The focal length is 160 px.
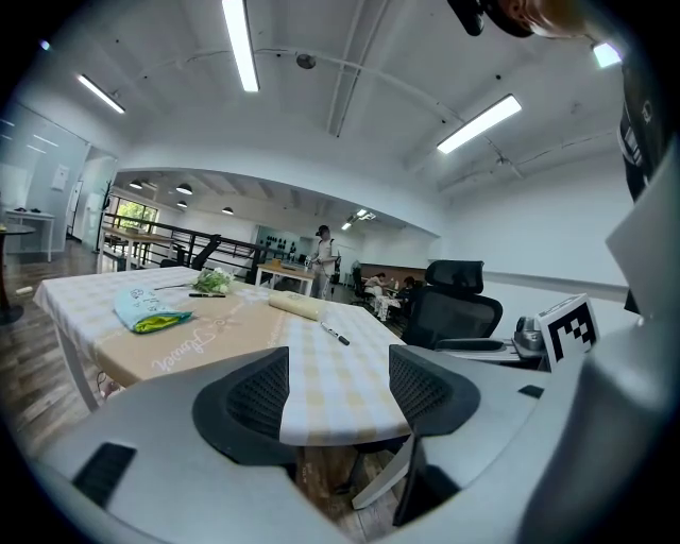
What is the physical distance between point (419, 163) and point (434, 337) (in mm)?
3344

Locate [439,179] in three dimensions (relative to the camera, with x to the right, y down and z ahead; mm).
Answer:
(2349, -2164, 3133)

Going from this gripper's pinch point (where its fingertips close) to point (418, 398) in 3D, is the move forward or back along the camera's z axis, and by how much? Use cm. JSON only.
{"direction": "back", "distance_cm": 5.0}

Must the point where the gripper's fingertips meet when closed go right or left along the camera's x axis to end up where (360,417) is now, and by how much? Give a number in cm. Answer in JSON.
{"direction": "right", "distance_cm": 2.6}

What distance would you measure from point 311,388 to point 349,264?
5685 mm

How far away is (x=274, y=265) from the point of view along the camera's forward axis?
8.602 ft

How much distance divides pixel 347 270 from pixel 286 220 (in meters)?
2.833

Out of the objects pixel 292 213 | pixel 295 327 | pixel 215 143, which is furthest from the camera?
pixel 292 213

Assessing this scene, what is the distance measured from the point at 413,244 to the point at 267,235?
4.722 metres

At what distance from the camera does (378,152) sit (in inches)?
115.99

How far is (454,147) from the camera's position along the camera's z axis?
5.355ft

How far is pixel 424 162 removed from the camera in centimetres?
259.3

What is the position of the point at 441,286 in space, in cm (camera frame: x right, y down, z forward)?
(59.9, 9.3, 85.2)

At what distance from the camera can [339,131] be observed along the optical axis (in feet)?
8.406

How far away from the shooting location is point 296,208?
524.6cm

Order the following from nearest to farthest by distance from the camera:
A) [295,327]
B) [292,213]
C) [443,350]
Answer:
1. [443,350]
2. [295,327]
3. [292,213]

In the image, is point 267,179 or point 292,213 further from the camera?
point 292,213

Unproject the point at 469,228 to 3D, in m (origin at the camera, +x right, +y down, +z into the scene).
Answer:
(2.769, -0.892, 2.840)

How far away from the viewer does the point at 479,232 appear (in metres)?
2.596

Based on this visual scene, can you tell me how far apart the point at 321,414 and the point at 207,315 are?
16.70 inches

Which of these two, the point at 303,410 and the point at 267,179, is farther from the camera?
the point at 267,179

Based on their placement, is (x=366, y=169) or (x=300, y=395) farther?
(x=366, y=169)

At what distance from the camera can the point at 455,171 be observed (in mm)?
2702

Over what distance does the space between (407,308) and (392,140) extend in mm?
3484

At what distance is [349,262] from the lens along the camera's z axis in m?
5.903

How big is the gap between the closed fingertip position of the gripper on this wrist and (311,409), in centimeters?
20.0

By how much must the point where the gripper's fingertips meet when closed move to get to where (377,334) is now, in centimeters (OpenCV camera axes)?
(14.7, 20.8, 51.2)
